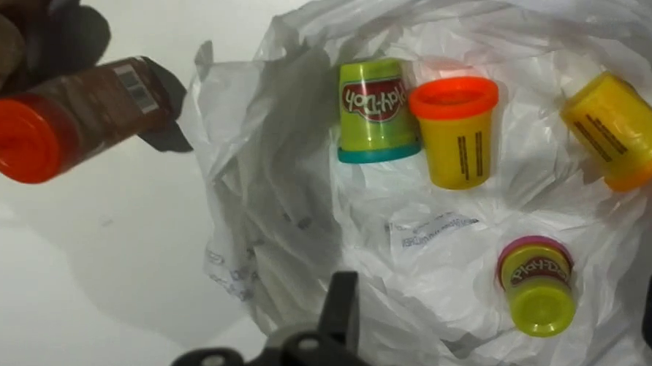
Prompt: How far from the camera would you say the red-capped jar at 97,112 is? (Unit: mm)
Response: ~286 millimetres

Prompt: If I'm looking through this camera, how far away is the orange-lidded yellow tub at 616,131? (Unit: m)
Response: ~0.291 metres

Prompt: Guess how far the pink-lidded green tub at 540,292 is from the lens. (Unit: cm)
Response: ~32.5 centimetres

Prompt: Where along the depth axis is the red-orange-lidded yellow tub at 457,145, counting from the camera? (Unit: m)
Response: ~0.304 metres

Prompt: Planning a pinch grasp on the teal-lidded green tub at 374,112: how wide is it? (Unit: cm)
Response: ~4.0 centimetres

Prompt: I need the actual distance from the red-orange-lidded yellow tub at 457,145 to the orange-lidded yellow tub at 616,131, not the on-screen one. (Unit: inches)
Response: ~3.4 inches

